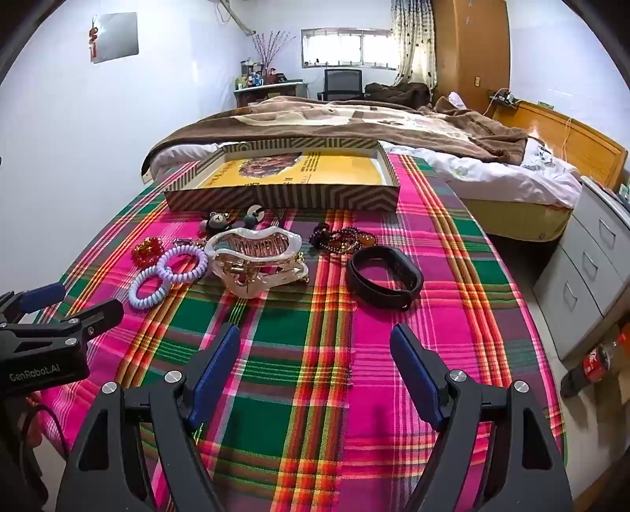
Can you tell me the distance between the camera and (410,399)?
0.124 metres

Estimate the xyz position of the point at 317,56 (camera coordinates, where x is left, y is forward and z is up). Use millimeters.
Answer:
(-54, 2090, 2457)

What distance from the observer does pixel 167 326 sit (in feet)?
0.558

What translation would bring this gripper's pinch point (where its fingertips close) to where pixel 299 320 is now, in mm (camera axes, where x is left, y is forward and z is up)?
(11, 46, -5)

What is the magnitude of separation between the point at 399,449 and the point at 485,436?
61 mm

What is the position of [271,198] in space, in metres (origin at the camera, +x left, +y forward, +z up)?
(0.051, 0.287, 0.081)

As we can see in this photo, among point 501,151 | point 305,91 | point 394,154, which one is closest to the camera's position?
point 394,154

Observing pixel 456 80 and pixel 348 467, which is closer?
pixel 348 467

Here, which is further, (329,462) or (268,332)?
(268,332)

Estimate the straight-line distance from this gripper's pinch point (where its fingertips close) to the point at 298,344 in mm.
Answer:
38

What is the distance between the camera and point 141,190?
4.272 ft

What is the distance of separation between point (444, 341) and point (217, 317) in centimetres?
17.4

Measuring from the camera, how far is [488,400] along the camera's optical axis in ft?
0.191

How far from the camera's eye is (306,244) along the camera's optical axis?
0.243m

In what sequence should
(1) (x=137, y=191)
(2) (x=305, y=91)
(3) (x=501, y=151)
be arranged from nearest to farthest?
(3) (x=501, y=151), (1) (x=137, y=191), (2) (x=305, y=91)

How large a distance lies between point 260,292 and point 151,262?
0.146m

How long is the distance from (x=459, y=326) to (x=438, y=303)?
0.090ft

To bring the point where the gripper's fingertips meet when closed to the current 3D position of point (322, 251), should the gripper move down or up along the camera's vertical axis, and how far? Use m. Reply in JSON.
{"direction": "up", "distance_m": 0.048}

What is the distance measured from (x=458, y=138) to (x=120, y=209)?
1.980 meters

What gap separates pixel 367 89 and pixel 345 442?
9.091 feet

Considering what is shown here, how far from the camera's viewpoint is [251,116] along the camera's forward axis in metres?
0.936

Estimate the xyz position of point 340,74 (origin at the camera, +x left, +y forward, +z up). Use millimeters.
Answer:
(-313, 2100, 2140)

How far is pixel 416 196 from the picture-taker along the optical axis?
12.44 inches

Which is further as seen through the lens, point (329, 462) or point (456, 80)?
point (456, 80)

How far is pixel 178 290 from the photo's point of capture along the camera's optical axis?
0.201m

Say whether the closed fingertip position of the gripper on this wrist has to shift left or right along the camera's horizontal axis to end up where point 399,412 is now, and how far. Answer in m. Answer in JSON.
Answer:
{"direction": "right", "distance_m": 0.050}

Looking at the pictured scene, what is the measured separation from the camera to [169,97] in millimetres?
1287
